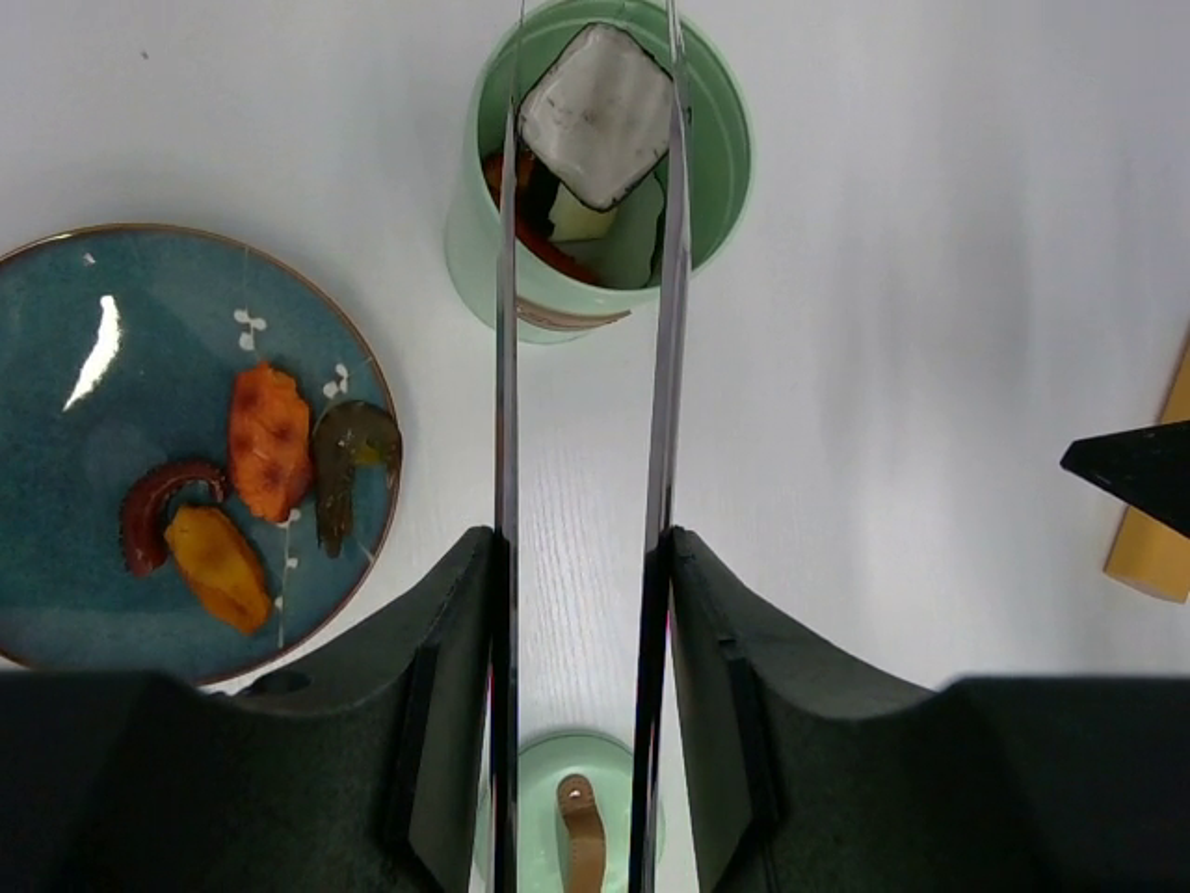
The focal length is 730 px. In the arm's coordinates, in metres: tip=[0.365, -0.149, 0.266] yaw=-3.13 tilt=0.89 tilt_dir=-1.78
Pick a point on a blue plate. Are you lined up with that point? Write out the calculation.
Blue plate: pixel (75, 373)
Where the gripper would land if lowered straight down: (469, 485)
Offset right in the picture ≈ -0.185 m
Offset up in the picture ≈ 0.054 m
Picture right, in the arm's axes = (cos(yaw), sin(yaw)) = (cos(-3.13), sin(-3.13)) = (-1.000, -0.012)
Picture up, in the arm's axes = (-sin(yaw), cos(yaw)) = (0.012, -1.000)
Move = offset right × picture right + offset up × picture up = -0.185 × (-1.000, -0.012) + 0.054 × (0.012, -1.000) = (0.186, -0.052) m
Goal = tip + move = (0.365, -0.149) + (0.186, -0.052) = (0.551, -0.201) m
Length of the move = √(0.186² + (-0.052)²) = 0.193 m
Lined up (within 0.02 m)? 0.193 ≥ 0.02, so no
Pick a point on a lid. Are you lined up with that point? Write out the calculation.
Lid: pixel (540, 767)
Where the gripper would land if lowered straight down: (469, 485)
Offset right in the picture ≈ 0.037 m
Offset up in the picture ≈ -0.153 m
Picture right, in the arm's axes = (cos(yaw), sin(yaw)) = (cos(-3.13), sin(-3.13)) = (-1.000, -0.012)
Picture up, in the arm's axes = (-sin(yaw), cos(yaw)) = (0.012, -1.000)
Move = offset right × picture right + offset up × picture up = 0.037 × (-1.000, -0.012) + (-0.153) × (0.012, -1.000) = (-0.039, 0.153) m
Goal = tip + move = (0.365, -0.149) + (-0.039, 0.153) = (0.326, 0.004) m
Length of the move = √((-0.039)² + 0.153²) = 0.158 m
Lined up (within 0.02 m)? 0.158 ≥ 0.02, so no
